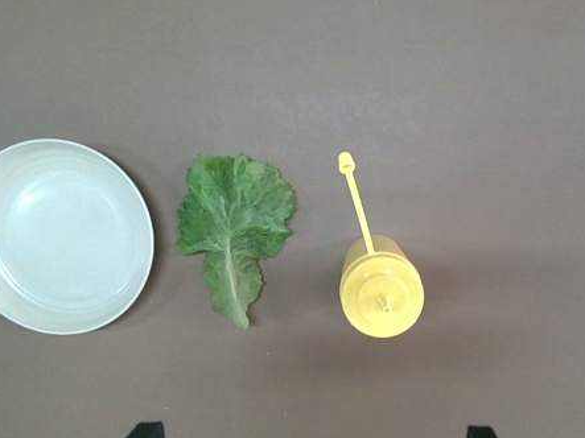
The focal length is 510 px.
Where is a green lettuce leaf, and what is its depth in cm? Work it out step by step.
Position in the image: (238, 205)
Edges: (203, 279), (257, 160)
Span in the image = √((257 - 203)² + (279 - 160)²) = 131 px
True span ≈ 13.5 cm
Distance = focal length · true span / span in the image = 510 · 13.5 / 131 = 52.6 cm
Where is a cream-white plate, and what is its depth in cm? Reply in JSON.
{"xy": [56, 236], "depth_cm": 52.9}
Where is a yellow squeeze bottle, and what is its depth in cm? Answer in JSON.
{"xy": [382, 293], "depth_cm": 36.8}
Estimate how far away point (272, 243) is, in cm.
53.2
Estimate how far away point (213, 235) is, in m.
0.518
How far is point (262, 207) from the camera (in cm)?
51.8
